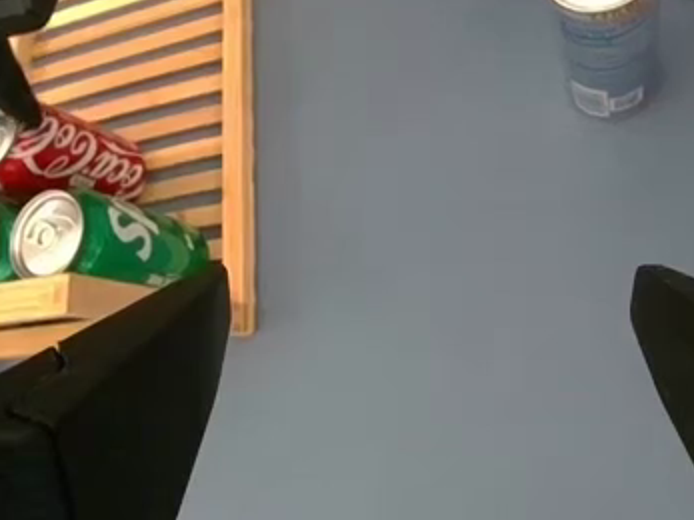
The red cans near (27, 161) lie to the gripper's left.
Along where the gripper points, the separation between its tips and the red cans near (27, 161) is 28 cm.
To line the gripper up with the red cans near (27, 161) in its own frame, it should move 23 cm left and 7 cm down.
